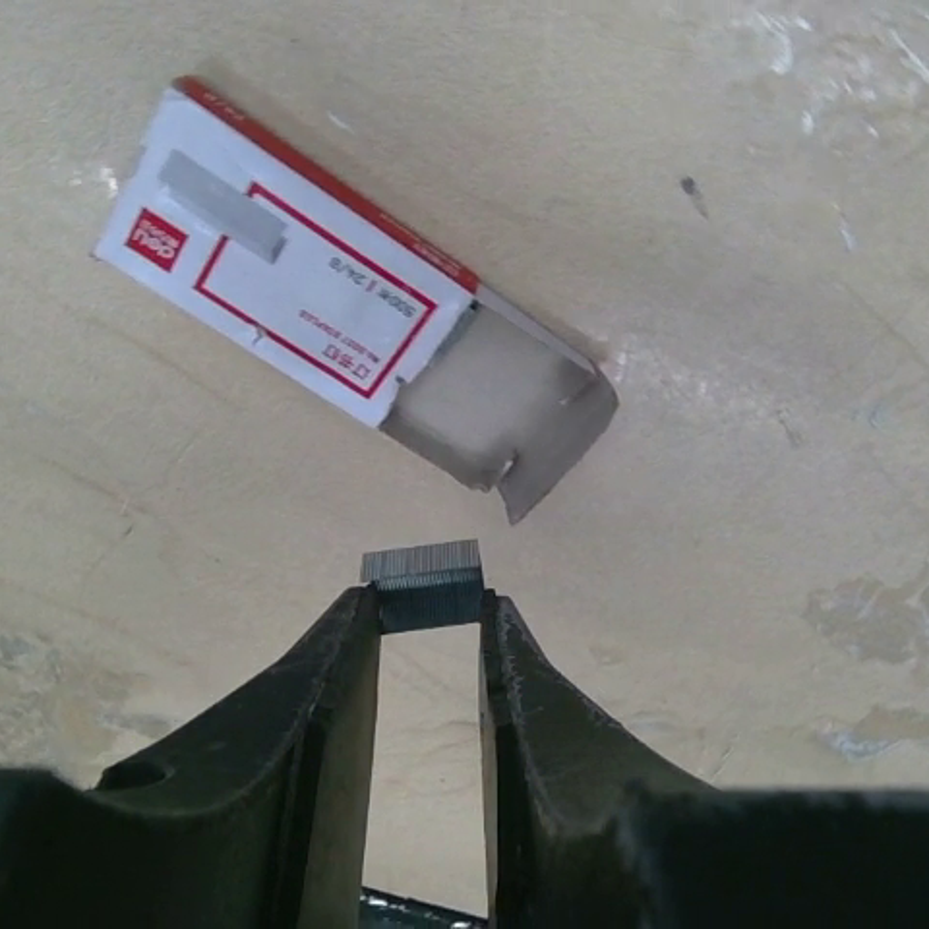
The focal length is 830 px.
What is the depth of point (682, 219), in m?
0.17
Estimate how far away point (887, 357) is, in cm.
18.2
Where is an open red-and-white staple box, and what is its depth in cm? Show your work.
Position in the image: (306, 299)
Edge pixels: (138, 161), (589, 448)
Span in the image = √((589 - 138)² + (448 - 161)²) = 535 px
Physical span ≈ 10.6 cm
Depth = focal length × physical span / span in the image = 830 × 10.6 / 535 = 16.4 cm
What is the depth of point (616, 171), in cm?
16.3
